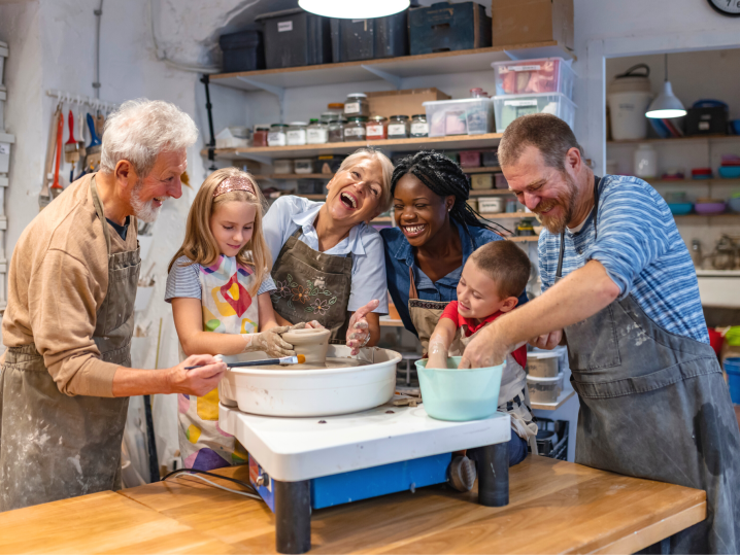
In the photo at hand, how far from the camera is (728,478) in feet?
4.93

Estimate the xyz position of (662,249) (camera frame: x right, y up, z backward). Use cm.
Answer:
(68, 6, -148)

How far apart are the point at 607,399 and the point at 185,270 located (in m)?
1.24

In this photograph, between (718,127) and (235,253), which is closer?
(235,253)

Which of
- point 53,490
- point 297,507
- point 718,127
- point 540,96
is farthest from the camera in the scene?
point 718,127

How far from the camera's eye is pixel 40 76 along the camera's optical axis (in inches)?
137

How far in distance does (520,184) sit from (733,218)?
16.4 ft

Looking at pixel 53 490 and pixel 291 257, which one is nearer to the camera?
pixel 53 490

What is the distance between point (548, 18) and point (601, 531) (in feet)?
9.11

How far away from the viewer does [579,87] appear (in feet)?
12.3

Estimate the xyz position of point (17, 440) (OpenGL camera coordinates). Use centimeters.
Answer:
(-99, -46, -179)

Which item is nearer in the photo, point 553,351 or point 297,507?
point 297,507

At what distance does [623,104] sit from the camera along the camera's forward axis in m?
5.97

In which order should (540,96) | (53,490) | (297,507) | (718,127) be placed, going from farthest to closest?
(718,127) > (540,96) > (53,490) > (297,507)

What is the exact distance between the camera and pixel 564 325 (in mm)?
1360

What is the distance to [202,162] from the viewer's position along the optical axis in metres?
4.31

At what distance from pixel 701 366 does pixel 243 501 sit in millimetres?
1143

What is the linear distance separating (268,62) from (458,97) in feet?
4.07

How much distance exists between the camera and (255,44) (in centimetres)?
411

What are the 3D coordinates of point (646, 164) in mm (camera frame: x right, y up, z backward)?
(2639, 1081, -6055)

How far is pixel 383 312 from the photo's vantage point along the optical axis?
2209 mm

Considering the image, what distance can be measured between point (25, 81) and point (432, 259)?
2732 millimetres

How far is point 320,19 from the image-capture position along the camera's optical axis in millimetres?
3912
